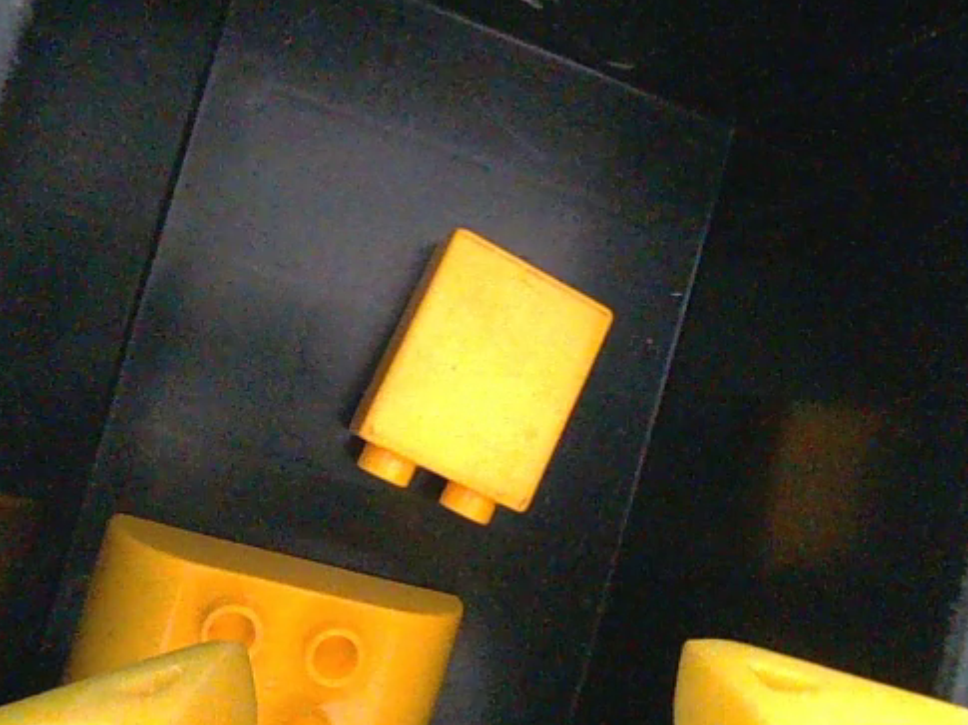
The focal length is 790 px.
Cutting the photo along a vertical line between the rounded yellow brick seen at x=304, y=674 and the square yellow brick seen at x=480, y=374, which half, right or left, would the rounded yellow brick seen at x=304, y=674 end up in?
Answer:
Left.
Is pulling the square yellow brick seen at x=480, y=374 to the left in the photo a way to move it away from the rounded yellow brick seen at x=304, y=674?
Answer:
No.
